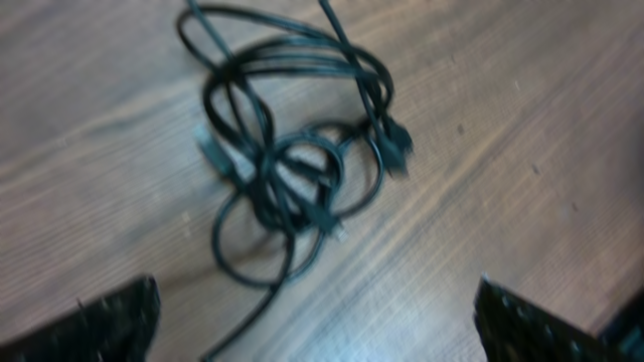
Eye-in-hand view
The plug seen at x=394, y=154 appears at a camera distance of 22.3 cm.
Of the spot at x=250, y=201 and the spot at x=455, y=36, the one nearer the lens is the spot at x=250, y=201.
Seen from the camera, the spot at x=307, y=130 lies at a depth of 23.1 cm.
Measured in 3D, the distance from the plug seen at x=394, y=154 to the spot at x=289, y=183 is 7.6 cm.
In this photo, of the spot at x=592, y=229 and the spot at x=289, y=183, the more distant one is the spot at x=592, y=229.
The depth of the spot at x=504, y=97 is 27.6 cm.
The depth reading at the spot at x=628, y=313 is 29.6 cm.
